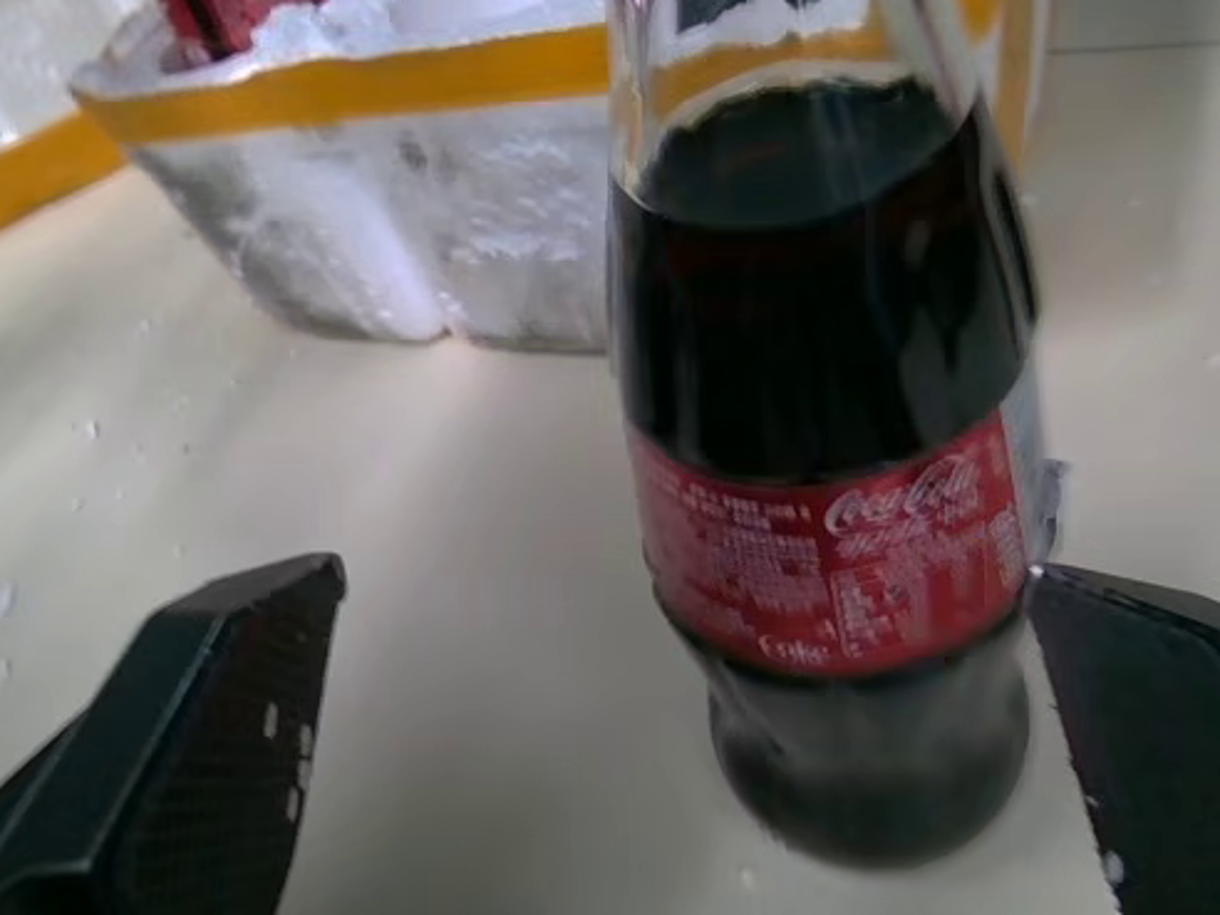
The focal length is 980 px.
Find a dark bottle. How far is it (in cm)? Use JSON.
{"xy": [822, 276], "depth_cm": 9.9}
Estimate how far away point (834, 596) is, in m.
0.117
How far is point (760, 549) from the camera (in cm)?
11.6
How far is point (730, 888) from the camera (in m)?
0.178
